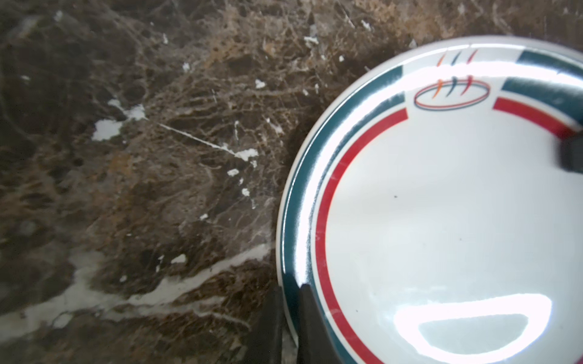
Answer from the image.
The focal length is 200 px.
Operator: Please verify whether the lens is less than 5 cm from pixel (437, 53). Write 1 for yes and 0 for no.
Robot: 0
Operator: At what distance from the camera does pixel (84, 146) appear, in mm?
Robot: Maybe 81 mm.
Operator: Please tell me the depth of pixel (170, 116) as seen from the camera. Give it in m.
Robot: About 0.090 m.
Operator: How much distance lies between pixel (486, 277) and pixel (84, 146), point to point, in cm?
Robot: Estimated: 19.4 cm.
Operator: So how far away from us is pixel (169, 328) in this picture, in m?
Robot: 0.086 m from the camera.
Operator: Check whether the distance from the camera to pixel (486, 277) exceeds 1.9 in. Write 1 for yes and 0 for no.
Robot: 1
